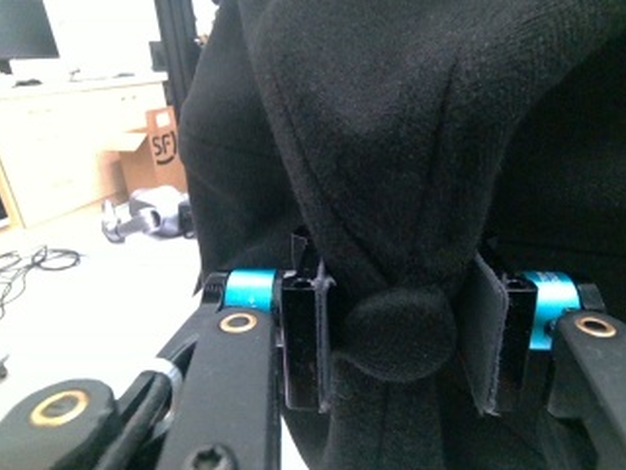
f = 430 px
Between the point at (x=45, y=38) and the point at (x=55, y=361), the one more in the foreground is the point at (x=55, y=361).
The camera sees the point at (x=73, y=212) at a depth of 290 cm.
Of the point at (x=118, y=335) and the point at (x=104, y=36), the more remote from the camera is the point at (x=104, y=36).
The point at (x=120, y=204) appears at a camera distance of 314 cm.
From the lens, the point at (x=118, y=79) is about 320 cm away.
The Euclidean distance from the point at (x=104, y=36) to the point at (x=120, y=204) measures 136 cm.
